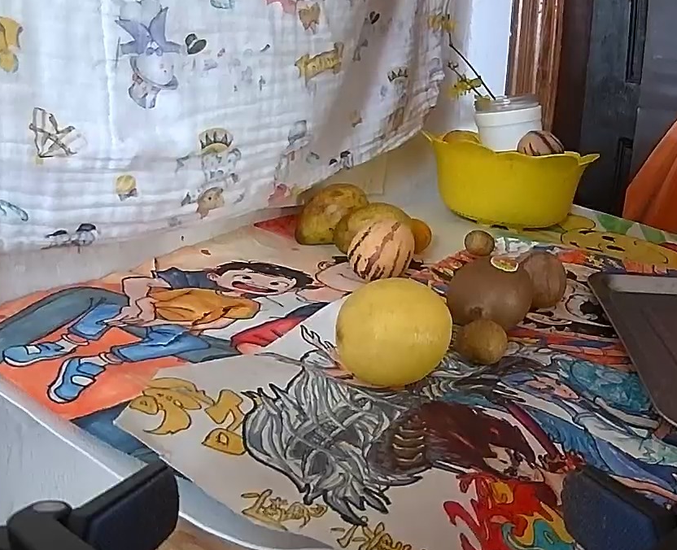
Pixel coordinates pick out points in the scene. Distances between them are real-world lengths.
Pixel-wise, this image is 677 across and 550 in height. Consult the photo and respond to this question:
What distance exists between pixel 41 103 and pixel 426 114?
0.527 metres

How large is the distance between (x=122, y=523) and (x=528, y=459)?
179 millimetres

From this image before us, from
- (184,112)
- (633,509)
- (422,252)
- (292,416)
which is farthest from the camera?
(422,252)

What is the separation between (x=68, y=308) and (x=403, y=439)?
0.765 feet

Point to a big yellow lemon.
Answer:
(393, 332)

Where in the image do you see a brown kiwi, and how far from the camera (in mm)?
(488, 290), 372 mm

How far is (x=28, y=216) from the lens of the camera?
0.328 m

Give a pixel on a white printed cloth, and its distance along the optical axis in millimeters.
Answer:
[80, 3], 314 millimeters

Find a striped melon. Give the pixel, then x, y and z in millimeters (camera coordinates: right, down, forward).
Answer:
[380,250], at (32, -19, 462)

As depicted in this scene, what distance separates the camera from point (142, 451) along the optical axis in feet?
0.757

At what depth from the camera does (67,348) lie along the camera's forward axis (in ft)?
1.009

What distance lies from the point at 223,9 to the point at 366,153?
0.268 meters

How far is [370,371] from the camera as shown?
0.977 ft

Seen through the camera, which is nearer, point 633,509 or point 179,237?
point 633,509

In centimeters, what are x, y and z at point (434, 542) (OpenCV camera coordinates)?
(3.0, 8.4, 17.5)

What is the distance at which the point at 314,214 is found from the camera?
0.555 meters

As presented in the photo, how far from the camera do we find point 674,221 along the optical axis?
3.115 feet

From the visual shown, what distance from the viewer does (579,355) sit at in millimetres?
368

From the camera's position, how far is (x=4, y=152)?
0.990 ft

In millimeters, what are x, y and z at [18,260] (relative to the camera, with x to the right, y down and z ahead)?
(-210, -13, 357)

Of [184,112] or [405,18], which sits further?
[405,18]
